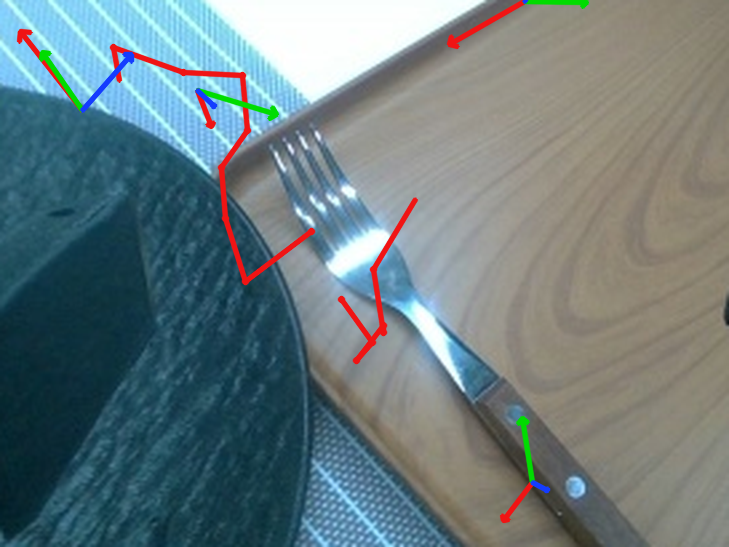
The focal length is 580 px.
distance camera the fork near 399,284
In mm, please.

192

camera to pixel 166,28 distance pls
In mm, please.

238

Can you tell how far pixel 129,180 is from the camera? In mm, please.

184

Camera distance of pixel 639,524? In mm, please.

173

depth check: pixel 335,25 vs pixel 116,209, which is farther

pixel 335,25

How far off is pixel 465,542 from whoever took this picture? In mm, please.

161

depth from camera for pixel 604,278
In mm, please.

208

